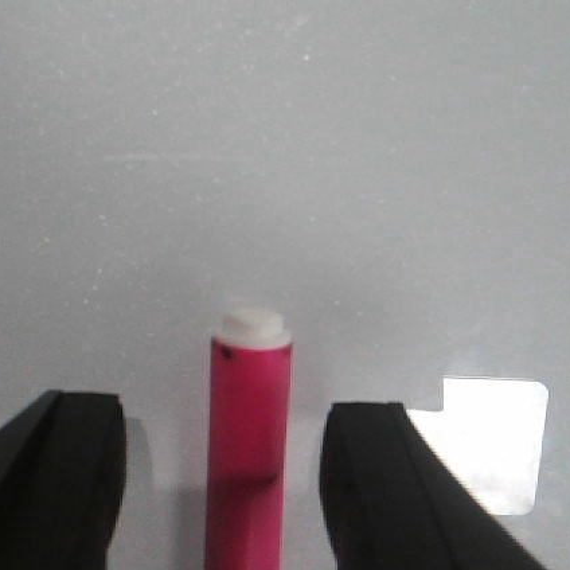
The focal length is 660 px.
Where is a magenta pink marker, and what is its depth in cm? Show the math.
Position in the image: (252, 350)
Opposite edges: (208, 475), (282, 477)
Size in pixels = √((282 - 208)² + (477 - 475)²) = 74 px
Actual size ≈ 1.4 cm
Distance from the camera = focal length · actual size / size in pixels = 660 · 1.4 / 74 = 12.5 cm
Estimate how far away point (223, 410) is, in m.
0.13
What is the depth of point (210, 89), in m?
0.13
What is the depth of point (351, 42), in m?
0.13
